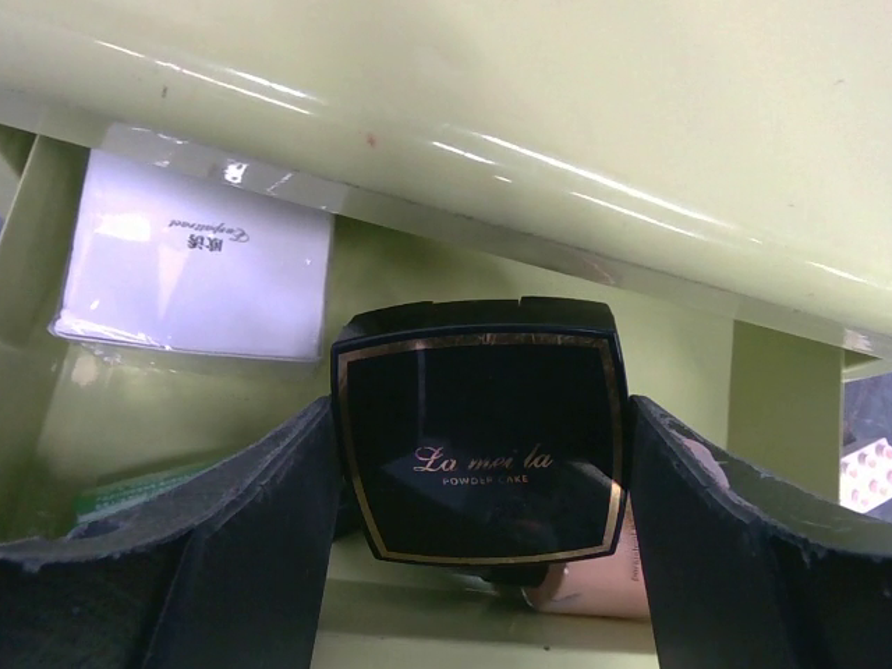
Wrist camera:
Measure how far the drawer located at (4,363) is from the gripper's fingertips. No need to be exact. 11 centimeters
I need the distance from the fingertips to the white packet. No need to be exact. 8 centimeters
sideways move needed to align with the tan bottle? No need to be exact. 3 centimeters to the right
my fingertips and the dark compact: how far apart? No need to be exact. 2 centimeters
